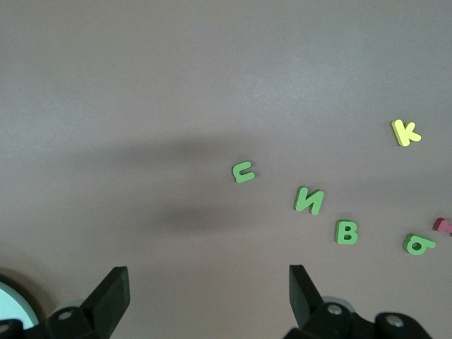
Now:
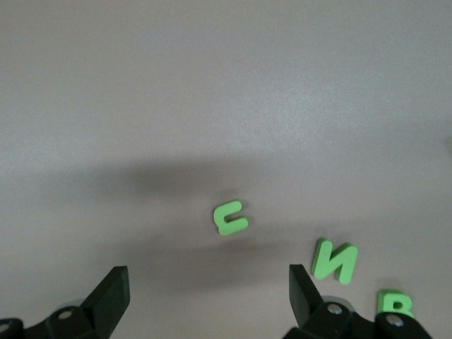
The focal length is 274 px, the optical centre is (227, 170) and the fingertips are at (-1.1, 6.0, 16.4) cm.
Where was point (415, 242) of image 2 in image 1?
[362, 189]
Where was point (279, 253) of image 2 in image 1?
[274, 195]
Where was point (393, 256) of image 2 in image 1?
[347, 198]
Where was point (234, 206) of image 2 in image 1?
[246, 164]
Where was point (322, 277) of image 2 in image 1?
[300, 210]
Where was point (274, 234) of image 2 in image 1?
[271, 183]
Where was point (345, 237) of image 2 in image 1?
[316, 186]
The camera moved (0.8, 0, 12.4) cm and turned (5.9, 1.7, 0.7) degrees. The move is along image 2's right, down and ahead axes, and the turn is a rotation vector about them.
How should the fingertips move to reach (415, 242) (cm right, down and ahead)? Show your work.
In image 1: (362, 189)
Lens distortion: small
With the camera's turn undone = (362, 189) rotated by (-5.9, -1.7, -0.7) degrees = (354, 216)
Parallax in x = 354 - 415 = -61 px
Pixels from centre = 354 - 227 = 127 px
Depth = (focal length × move right - pixels from centre × move ahead) / parallax = (274 × 0.8 - 127 × 12.4) / (-61) = (219.2 - 1574.8) / (-61) = -1355.6 / (-61) = 22.2 cm
Right of the camera ≈ 15.5 cm
Down from the camera ≈ 5.9 cm
Offset = (right, down, depth) - fingertips = (15.5, 5.9, 22.2) - (-1.1, 6.0, 16.4) = (16.6, -0.1, 5.8) cm
Is that point where the fingertips would close? no
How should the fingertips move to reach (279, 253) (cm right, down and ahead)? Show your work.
In image 1: (274, 195)
Lens distortion: small
With the camera's turn undone = (274, 195) rotated by (-5.9, -1.7, -0.7) degrees = (267, 223)
Parallax in y = 223 - 253 = -30 px
Pixels from centre = 223 - 170 = 53 px
Depth = (focal length × move down - pixels from centre × move ahead) / parallax = (274 × 0 - 53 × 12.4) / (-30) = (0 - 657.2) / (-30) = -657.2 / (-30) = 21.9 cm
Right of the camera = (x - centre x) × depth / focal length = (279 - 227) × 21.9 / 274 = 4.2 cm
Down from the camera = (y - centre y) × depth / focal length = (253 - 170) × 21.9 / 274 = 6.6 cm
Offset = (right, down, depth) - fingertips = (4.2, 6.6, 21.9) - (-1.1, 6.0, 16.4) = (5.3, 0.6, 5.5) cm
Is that point where the fingertips would close? no
